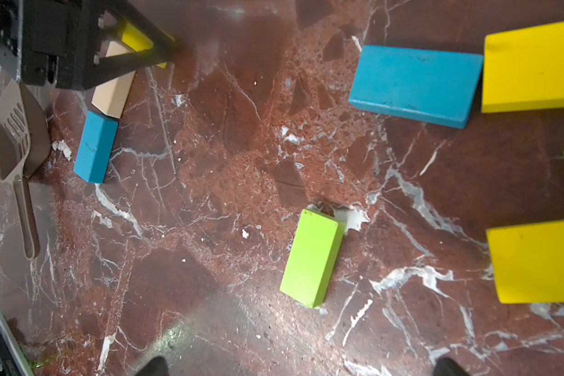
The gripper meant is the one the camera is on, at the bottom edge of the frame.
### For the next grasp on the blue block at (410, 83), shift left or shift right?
Right.

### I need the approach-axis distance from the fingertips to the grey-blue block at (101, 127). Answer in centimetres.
21.7 centimetres.

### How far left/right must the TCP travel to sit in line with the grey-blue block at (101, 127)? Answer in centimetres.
18.6 centimetres left.

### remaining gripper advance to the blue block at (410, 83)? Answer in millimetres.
100 millimetres.

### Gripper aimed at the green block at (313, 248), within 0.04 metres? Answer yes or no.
Yes.

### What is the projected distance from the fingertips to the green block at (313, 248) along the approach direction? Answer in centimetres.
8.4 centimetres.

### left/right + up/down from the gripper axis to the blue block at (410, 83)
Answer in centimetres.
5.5 centimetres right, 6.5 centimetres up.

